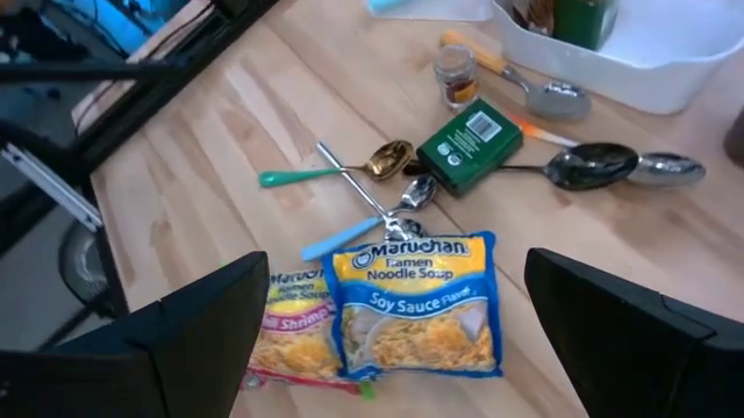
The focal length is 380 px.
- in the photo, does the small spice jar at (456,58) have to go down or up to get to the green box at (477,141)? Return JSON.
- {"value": "down"}
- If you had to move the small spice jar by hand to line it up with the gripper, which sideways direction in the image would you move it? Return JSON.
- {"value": "left"}
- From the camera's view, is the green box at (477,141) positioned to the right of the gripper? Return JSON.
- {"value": true}
